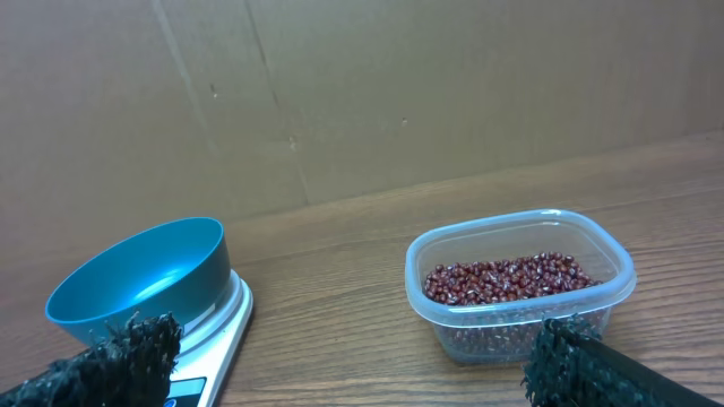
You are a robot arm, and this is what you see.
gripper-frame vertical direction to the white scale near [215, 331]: down
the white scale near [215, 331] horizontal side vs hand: left
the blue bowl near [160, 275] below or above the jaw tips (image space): above
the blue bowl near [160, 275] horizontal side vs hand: left
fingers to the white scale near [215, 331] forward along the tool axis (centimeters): 20.0
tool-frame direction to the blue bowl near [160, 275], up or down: down
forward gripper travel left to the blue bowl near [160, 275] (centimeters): 28.5
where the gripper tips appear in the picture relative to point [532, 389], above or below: above
